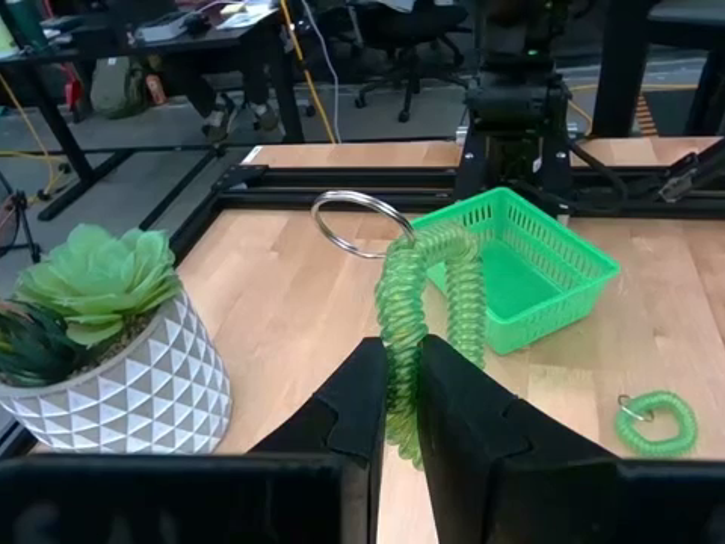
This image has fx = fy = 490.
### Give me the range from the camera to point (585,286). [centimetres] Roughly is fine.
Around 37 cm.

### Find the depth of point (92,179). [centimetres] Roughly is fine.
Around 283 cm.

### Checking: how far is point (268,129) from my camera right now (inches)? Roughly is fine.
Around 113 in.

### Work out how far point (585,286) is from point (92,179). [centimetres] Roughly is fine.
Around 306 cm.

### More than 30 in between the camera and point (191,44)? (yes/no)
Yes.

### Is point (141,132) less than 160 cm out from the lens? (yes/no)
No.

